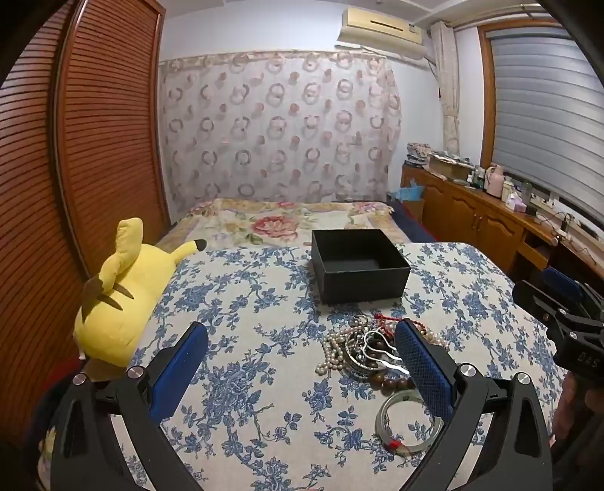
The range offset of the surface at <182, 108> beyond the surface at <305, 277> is 1.23 metres.
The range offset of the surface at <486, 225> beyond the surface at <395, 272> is 0.87 metres.
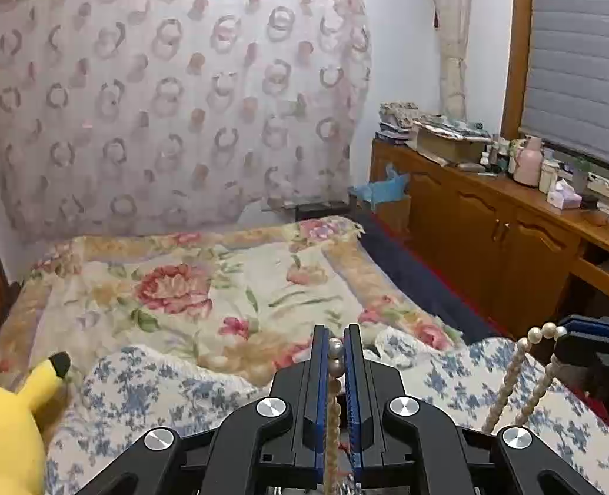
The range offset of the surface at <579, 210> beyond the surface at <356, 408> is 1.15 metres.
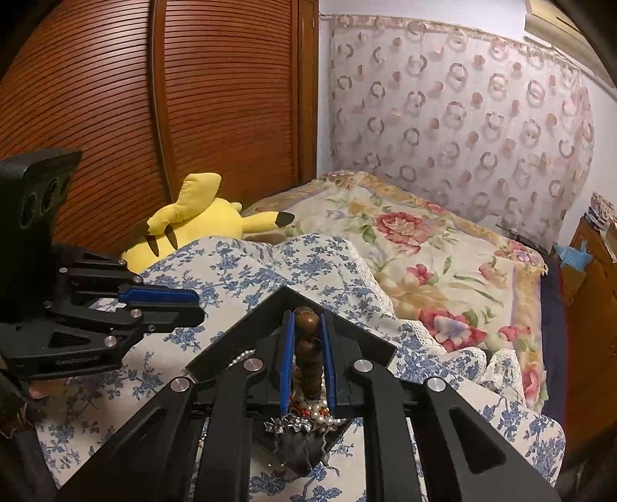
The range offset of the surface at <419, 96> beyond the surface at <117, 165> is 0.78 metres.
